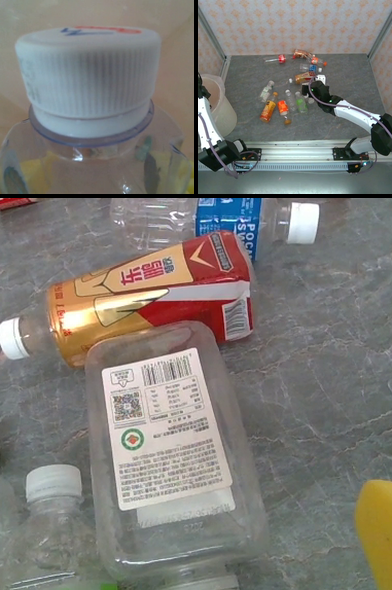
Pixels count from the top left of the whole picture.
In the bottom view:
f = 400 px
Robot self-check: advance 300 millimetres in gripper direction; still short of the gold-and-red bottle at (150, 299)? no
